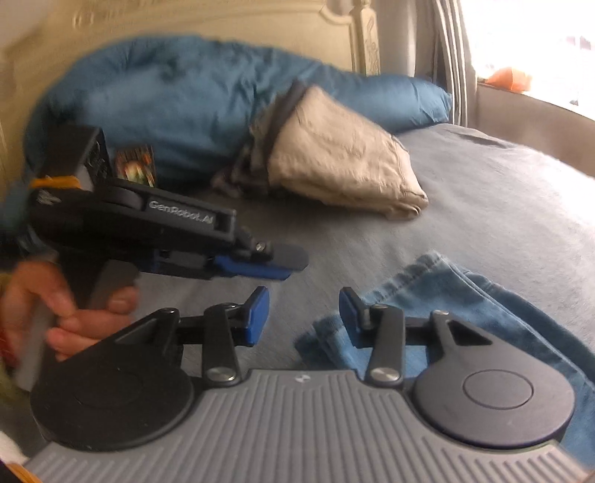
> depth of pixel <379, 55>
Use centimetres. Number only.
121.3
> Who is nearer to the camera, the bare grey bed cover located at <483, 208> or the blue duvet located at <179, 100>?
bare grey bed cover
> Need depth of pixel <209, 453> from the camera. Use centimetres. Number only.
3.5
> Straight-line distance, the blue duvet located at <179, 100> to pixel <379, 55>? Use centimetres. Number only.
118.0
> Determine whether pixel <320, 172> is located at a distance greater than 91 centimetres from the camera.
no
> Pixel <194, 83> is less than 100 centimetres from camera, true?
yes
